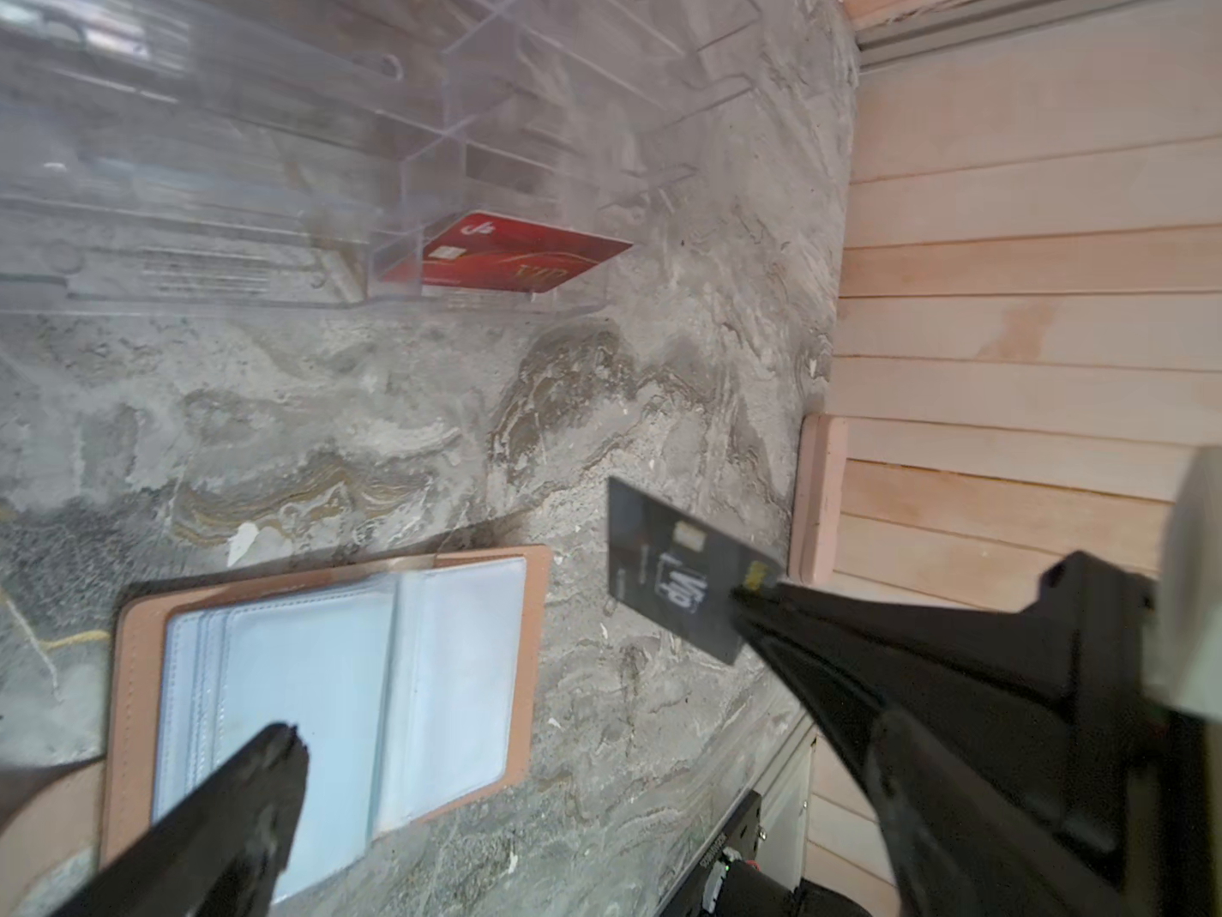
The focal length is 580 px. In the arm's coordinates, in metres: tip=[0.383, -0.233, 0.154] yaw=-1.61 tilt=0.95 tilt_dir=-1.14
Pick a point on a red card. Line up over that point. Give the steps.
Red card: at (499, 254)
Spot straight below the gripper: (232, 570)
Gap right in the picture: about 0.077 m
Gap up in the picture: about 0.096 m
Picture right, in the arm's axes = (cos(yaw), sin(yaw)) = (cos(-1.61), sin(-1.61)) = (-0.039, -0.999)
Picture up, in the arm's axes = (-sin(yaw), cos(yaw)) = (0.999, -0.039)
Move = gap right * picture right + gap up * picture up = 0.077 * (-0.039, -0.999) + 0.096 * (0.999, -0.039) = (0.093, -0.081) m
Goal = tip + move = (0.383, -0.233) + (0.093, -0.081) = (0.476, -0.314) m
Length of the move = sqrt(0.093^2 + (-0.081)^2) = 0.123 m
Lined up before the move (within 0.02 m)? 0.123 >= 0.02, so no
